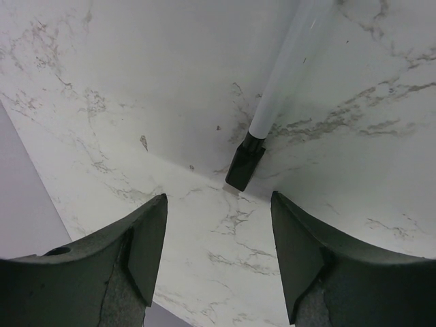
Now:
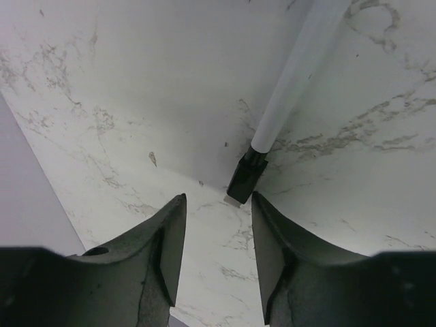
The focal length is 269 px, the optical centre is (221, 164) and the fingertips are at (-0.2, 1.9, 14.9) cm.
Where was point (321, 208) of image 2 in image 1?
[308, 192]
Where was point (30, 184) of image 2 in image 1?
[14, 169]
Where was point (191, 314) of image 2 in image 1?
[176, 301]
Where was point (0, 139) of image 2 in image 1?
out of view
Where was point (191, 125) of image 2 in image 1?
[184, 108]
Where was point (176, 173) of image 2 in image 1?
[166, 158]
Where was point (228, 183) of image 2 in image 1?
[227, 170]
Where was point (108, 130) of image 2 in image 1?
[99, 112]
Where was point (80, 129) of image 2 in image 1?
[70, 112]
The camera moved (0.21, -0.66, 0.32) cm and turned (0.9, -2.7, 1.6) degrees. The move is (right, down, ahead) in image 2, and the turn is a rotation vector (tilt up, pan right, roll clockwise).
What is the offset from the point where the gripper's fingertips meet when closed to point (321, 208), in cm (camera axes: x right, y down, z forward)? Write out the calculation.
Match in image 1: (308, 192)
Lens distortion: small
Without the rotation = (308, 192) rotated by (-0.9, 2.7, -1.6) degrees = (323, 194)
Disparity in y = 194 - 208 = -14 px
Pixels from centre = 194 - 164 = 30 px
Depth = (focal length × move down - pixels from centre × move ahead) / disparity = (269 × (-0.66) - 30 × 0.32) / (-14) = (-177.54 - 9.6) / (-14) = -187.14 / (-14) = 13.4 cm
Right of the camera = (x - centre x) × depth / focal length = (321 - 221) × 13.4 / 269 = 5.0 cm
Down from the camera = (y - centre y) × depth / focal length = (208 - 164) × 13.4 / 269 = 2.2 cm
From the fingertips = (right, down, depth) - fingertips = (5.0, 2.2, 13.4) - (-0.2, 1.9, 14.9) = (5.2, 0.3, -1.5) cm
Is that point where the fingertips would close? no
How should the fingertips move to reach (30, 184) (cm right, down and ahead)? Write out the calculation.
Match in image 1: (14, 169)
Lens distortion: small
Without the rotation = (14, 169) rotated by (-0.9, 2.7, -1.6) degrees = (34, 178)
Disparity in y = 178 - 184 = -6 px, too small to triangulate
Depth ≈ 29.0 cm
Right of the camera ≈ -21.0 cm
Down from the camera ≈ 2.2 cm
From the fingertips = (right, down, depth) - fingertips = (-21.0, 2.2, 29.0) - (-0.2, 1.9, 14.9) = (-20.8, 0.3, 14.1) cm
Is that point where the fingertips would close? no
